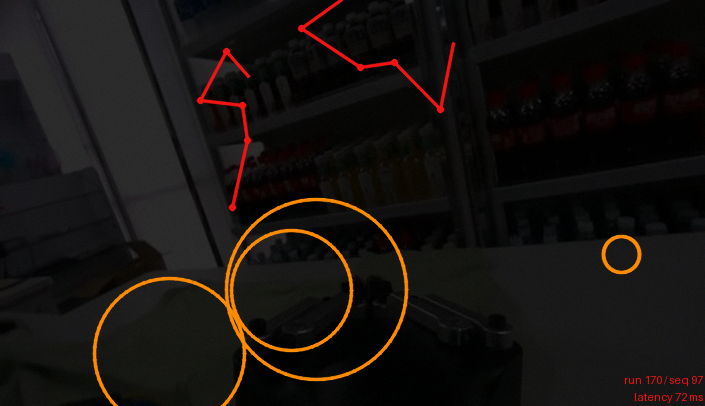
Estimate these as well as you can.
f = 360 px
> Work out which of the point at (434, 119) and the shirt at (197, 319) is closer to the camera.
shirt at (197, 319)
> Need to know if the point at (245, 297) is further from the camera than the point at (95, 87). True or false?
false
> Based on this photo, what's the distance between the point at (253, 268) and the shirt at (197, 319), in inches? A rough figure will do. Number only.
6
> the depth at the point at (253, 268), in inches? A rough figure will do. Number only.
26
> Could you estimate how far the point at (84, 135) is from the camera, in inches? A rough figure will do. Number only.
105
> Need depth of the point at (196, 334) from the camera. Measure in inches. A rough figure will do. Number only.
18
